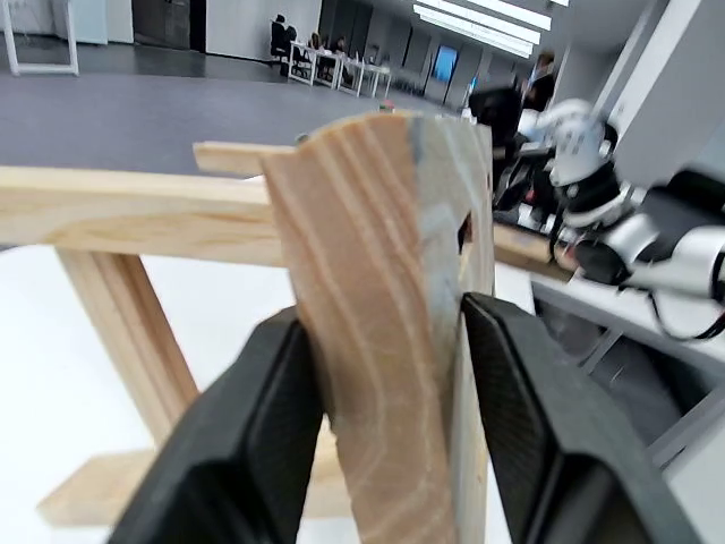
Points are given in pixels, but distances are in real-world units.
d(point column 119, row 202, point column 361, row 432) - 10 centimetres.
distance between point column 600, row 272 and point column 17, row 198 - 50 centimetres.
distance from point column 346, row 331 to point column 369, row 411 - 2 centimetres.
